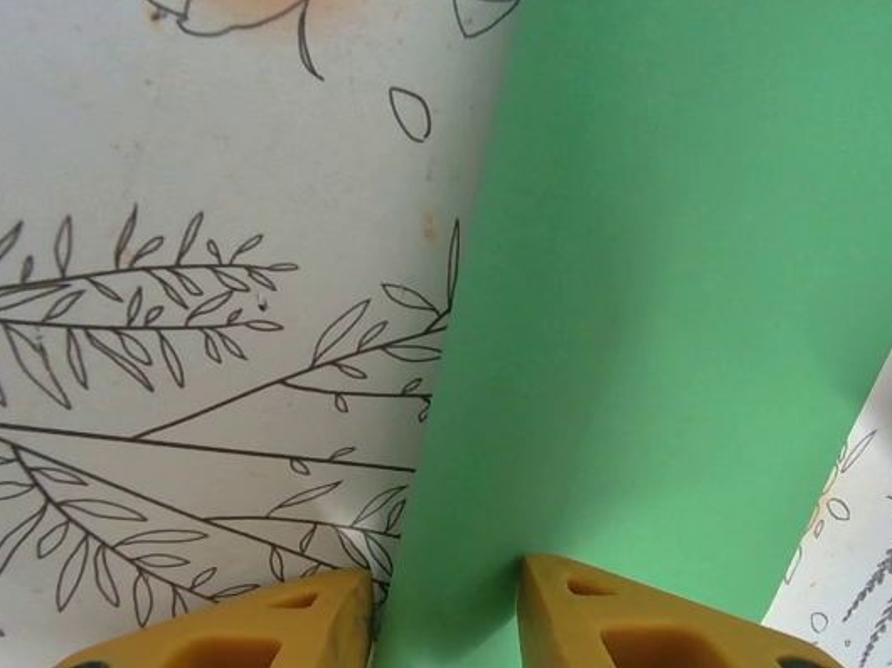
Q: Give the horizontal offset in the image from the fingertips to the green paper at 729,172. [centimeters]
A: Right by 3.7 centimetres.
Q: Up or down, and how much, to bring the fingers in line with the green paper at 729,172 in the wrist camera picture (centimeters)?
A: Up by 5.5 centimetres.
